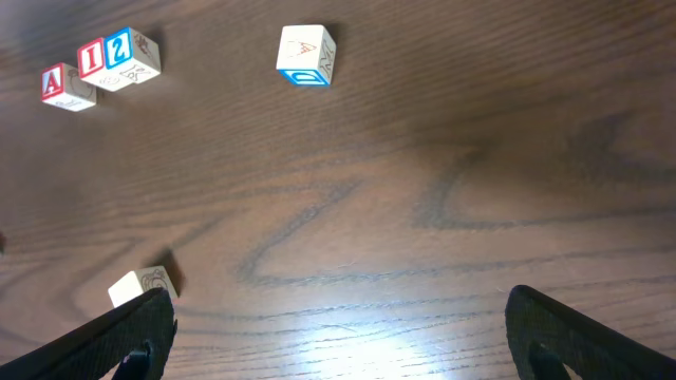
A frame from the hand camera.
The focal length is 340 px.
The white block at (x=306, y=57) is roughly 3.8 cm across.
